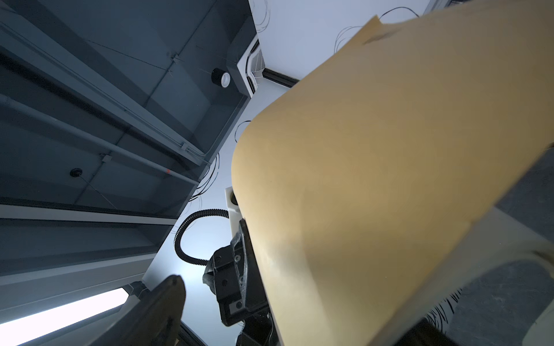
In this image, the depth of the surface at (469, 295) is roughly 51.4 centimetres.
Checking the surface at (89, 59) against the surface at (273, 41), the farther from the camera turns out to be the surface at (89, 59).
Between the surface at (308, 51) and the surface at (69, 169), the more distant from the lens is the surface at (69, 169).
